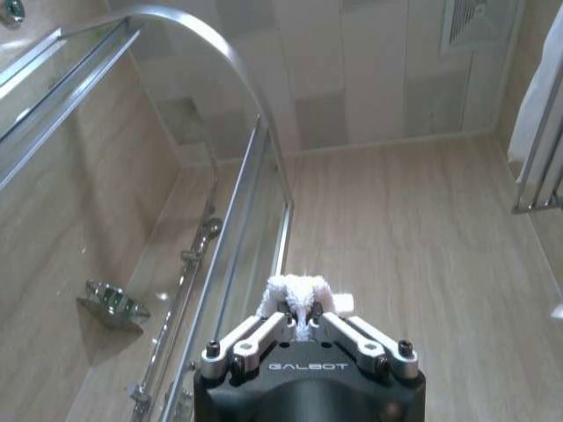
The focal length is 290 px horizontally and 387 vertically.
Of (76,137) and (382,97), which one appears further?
(382,97)

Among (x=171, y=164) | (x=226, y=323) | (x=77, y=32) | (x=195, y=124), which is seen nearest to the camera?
(x=226, y=323)

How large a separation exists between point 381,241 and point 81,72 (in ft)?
4.10

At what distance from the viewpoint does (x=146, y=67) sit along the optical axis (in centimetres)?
165.8

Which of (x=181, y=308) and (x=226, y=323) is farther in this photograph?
(x=181, y=308)

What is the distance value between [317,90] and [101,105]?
1131 millimetres

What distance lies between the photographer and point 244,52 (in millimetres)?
1520

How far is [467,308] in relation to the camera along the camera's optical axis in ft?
3.58

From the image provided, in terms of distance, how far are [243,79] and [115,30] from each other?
49.9cm

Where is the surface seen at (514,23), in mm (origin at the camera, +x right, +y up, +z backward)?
(1016, 638, -1256)

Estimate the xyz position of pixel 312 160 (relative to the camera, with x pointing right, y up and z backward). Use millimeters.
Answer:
(178, 259, -1771)

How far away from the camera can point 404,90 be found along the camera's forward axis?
150.5 centimetres

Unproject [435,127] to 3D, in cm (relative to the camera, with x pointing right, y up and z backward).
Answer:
(84.6, 36.9, -158.4)

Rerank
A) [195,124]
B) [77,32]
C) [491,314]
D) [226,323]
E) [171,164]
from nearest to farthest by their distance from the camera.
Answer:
[226,323]
[491,314]
[77,32]
[195,124]
[171,164]

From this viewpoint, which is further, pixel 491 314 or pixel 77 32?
pixel 77 32

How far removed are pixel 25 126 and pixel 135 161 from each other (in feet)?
3.37

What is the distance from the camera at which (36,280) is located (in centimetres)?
113.2

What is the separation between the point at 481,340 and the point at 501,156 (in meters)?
0.82

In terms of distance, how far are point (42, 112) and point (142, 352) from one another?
889 millimetres

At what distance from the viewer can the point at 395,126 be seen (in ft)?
5.31

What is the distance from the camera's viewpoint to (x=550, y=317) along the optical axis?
3.321ft

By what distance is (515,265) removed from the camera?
1141mm

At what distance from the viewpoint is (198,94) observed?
1.70 m
